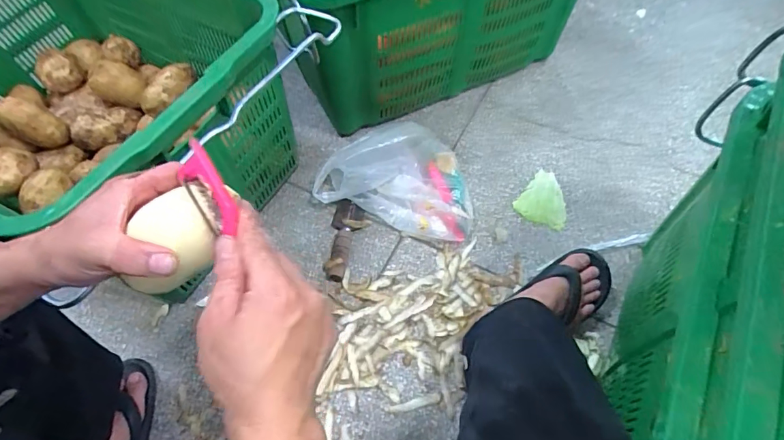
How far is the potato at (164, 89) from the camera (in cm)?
82.9
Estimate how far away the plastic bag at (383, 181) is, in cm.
88.6
